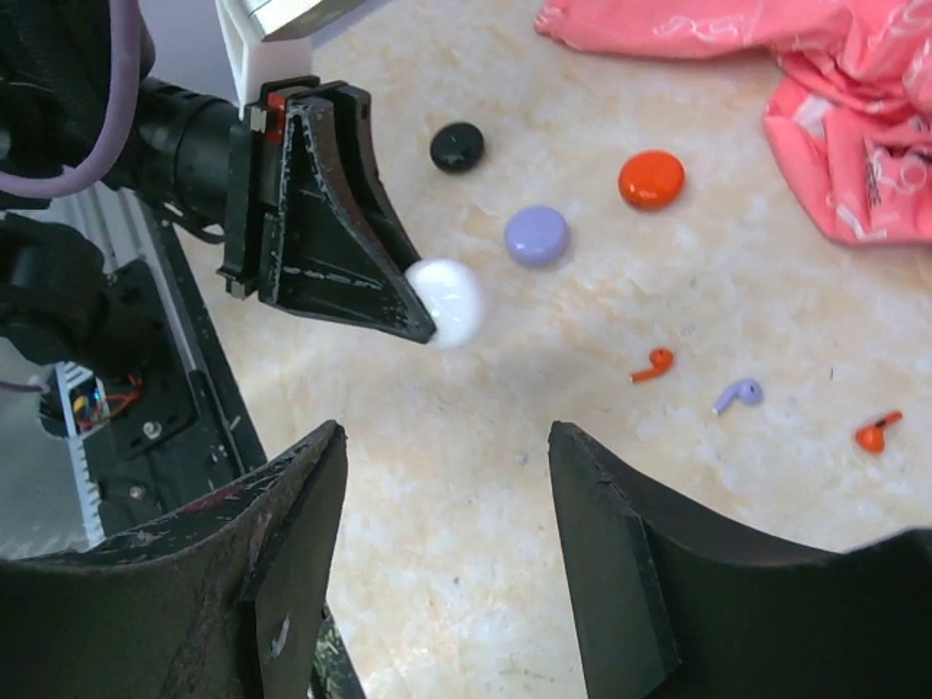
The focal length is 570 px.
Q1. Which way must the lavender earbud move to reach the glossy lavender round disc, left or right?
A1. Left

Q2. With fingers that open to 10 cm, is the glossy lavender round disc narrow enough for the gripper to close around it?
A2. Yes

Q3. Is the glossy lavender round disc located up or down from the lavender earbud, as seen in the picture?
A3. Up

